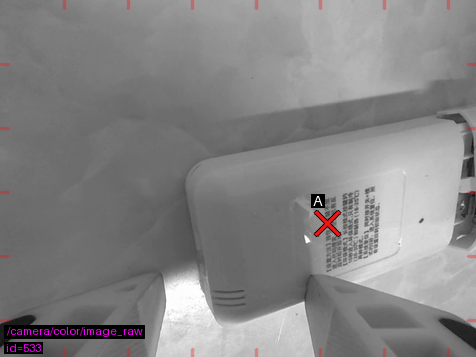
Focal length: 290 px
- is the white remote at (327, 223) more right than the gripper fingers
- yes
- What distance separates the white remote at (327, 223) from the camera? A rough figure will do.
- about 0.09 m
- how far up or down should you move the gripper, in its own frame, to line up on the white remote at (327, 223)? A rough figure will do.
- up 0.02 m
